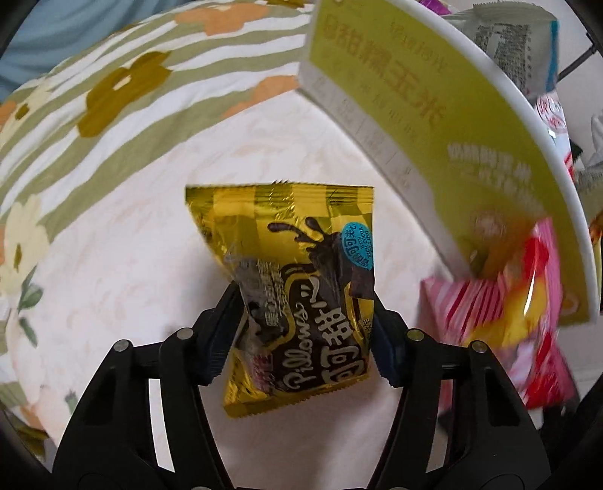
(1) Please report the distance between the lens and the cream cloth located at 132,264.
A: 0.122 m
B: 0.185 m
Solution: A: 0.122 m
(2) Estimate the distance between the camera and the gold chocolate snack packet located at 297,271.
A: 0.349 m
B: 0.716 m
C: 0.083 m
D: 0.170 m
Solution: C: 0.083 m
(3) Need depth of the box located at 433,112 from the camera.
A: 0.048 m
B: 0.010 m
C: 0.022 m
D: 0.103 m
Solution: D: 0.103 m
